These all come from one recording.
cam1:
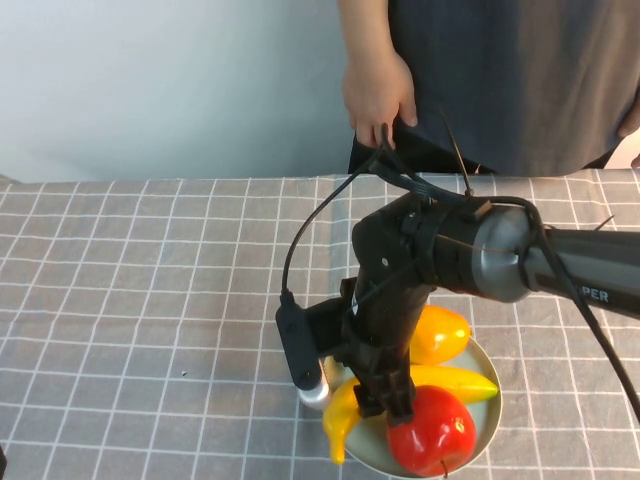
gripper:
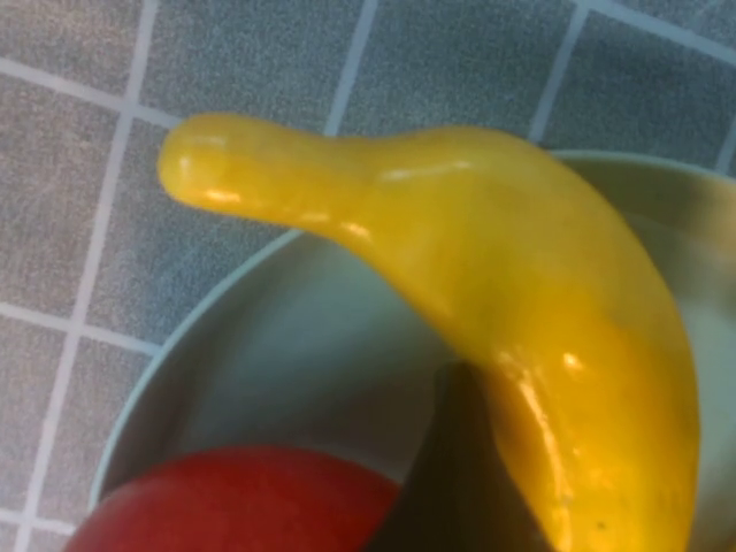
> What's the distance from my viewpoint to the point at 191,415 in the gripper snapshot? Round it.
around 6 inches
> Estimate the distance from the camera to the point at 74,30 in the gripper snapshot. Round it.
around 5 inches
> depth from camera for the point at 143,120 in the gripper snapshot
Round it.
around 5 inches
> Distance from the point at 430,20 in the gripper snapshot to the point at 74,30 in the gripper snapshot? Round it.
around 3 inches
